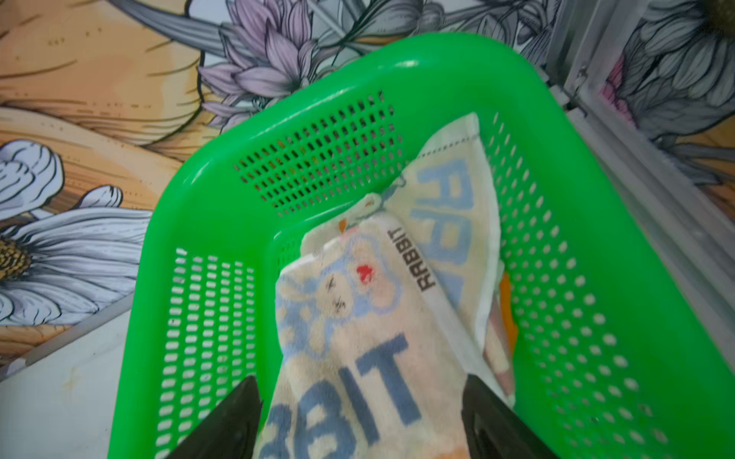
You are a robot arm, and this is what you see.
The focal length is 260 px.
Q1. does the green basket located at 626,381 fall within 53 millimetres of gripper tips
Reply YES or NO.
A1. NO

